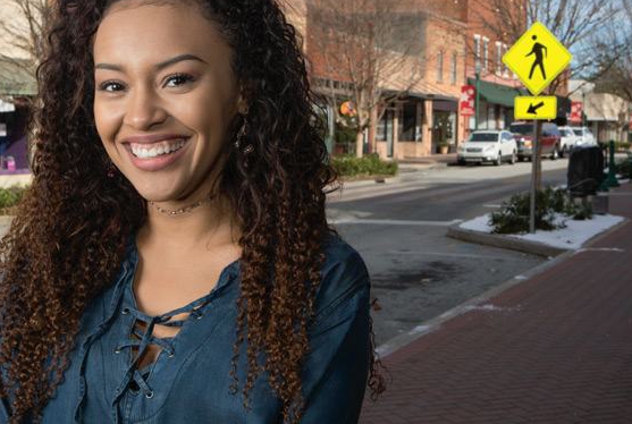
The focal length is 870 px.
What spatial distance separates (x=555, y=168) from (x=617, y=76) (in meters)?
6.35

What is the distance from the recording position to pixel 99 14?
72.6 inches

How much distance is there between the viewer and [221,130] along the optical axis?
71.5 inches

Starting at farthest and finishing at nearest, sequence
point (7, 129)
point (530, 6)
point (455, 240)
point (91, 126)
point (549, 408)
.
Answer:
point (7, 129)
point (530, 6)
point (455, 240)
point (549, 408)
point (91, 126)

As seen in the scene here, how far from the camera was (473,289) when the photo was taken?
33.1 feet

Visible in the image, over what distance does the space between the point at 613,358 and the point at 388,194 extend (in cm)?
1766

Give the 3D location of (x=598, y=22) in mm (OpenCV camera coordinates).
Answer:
(6465, -4349, 19849)

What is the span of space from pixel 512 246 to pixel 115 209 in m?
12.0

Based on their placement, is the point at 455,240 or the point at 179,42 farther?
the point at 455,240

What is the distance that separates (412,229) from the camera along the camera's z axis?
16.0 metres

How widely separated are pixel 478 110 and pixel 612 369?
45.5 m

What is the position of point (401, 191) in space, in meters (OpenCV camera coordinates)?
(2.47, -0.61, 25.29)

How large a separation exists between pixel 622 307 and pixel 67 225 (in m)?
7.24

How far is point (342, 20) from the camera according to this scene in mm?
28370

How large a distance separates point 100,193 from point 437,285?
861 centimetres

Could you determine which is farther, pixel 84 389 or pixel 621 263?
pixel 621 263

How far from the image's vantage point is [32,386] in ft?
5.78

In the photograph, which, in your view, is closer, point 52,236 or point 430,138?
point 52,236

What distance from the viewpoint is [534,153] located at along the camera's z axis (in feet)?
45.1

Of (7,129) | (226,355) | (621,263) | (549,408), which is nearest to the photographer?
(226,355)

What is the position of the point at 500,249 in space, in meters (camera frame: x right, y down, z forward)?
(2.86, 0.59, 13.48)

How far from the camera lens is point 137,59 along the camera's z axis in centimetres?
174

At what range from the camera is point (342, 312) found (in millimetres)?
1680
